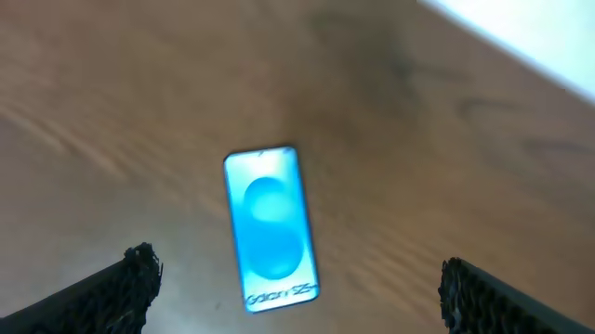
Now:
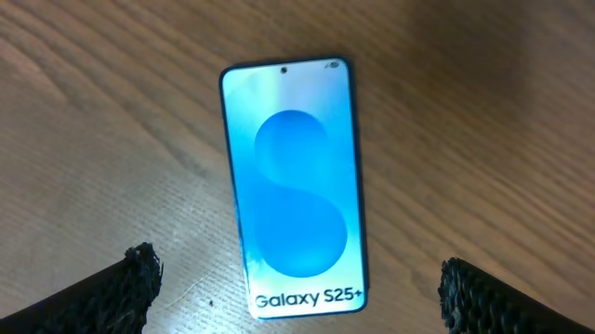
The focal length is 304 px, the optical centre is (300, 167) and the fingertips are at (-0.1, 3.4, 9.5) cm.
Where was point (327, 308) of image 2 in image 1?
[294, 299]
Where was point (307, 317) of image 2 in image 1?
[281, 308]
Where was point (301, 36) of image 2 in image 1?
[268, 136]
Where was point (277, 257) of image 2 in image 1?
[261, 266]
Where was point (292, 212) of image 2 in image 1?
[269, 237]
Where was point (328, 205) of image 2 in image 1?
[290, 232]
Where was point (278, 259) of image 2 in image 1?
[262, 268]
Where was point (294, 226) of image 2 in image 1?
[270, 246]
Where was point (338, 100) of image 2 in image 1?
[291, 171]
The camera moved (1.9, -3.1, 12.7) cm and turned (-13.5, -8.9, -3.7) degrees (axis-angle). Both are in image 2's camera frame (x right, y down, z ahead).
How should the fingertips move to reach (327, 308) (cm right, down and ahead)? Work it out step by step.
In image 1: (294, 299)
Lens distortion: small
With the camera's turn undone = (294, 299) rotated by (13.5, 8.9, 3.7) degrees = (335, 222)
Disparity in y = 222 − 308 = -86 px
Pixels from centre = 222 − 167 = 55 px
Depth = (focal length × move down − pixels from centre × move ahead) ÷ disparity = (304 × (-3.1) − 55 × 12.7) ÷ (-86) = (-942.4 − 698.5) ÷ (-86) = -1640.9 ÷ (-86) = 19.1 cm
Right of the camera ≈ 1.8 cm
Down from the camera ≈ 9.0 cm
From the fingertips = (right, down, depth) − fingertips = (1.8, 9.0, 19.1) − (-0.1, 3.4, 9.5) = (1.9, 5.6, 9.6) cm
Is that point where the fingertips would close? no
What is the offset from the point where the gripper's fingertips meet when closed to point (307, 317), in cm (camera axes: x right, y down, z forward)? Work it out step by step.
In image 1: (281, 308)
Lens distortion: small
With the camera's turn undone = (281, 308) rotated by (13.5, 8.9, 3.7) degrees = (322, 228)
Disparity in y = 228 − 317 = -89 px
Pixels from centre = 228 − 167 = 61 px
Depth = (focal length × move down − pixels from centre × move ahead) ÷ disparity = (304 × (-3.1) − 61 × 12.7) ÷ (-89) = (-942.4 − 774.7) ÷ (-89) = -1717.1 ÷ (-89) = 19.3 cm
Right of the camera ≈ 0.5 cm
Down from the camera ≈ 9.7 cm
From the fingertips = (right, down, depth) − fingertips = (0.5, 9.7, 19.3) − (-0.1, 3.4, 9.5) = (0.6, 6.3, 9.8) cm
Is that point where the fingertips would close? no
